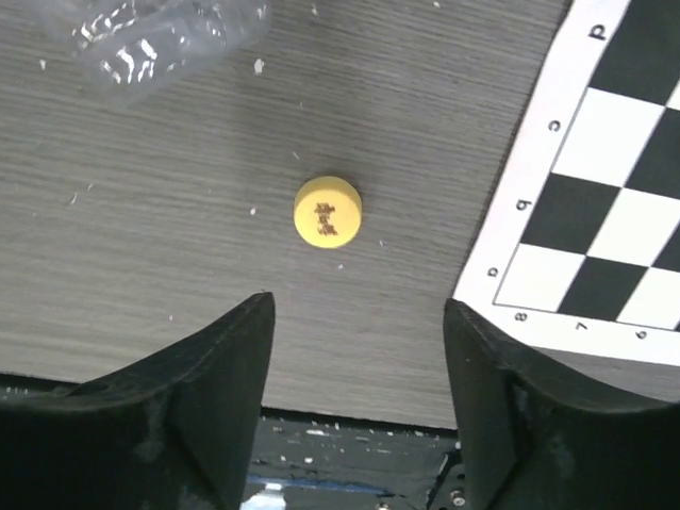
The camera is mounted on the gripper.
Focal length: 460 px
Input: Is the separation between the bottle seen at x=138, y=42 and the tool tip below 280 millimetres? Write 1 for yes and 0 for no.
Output: 1
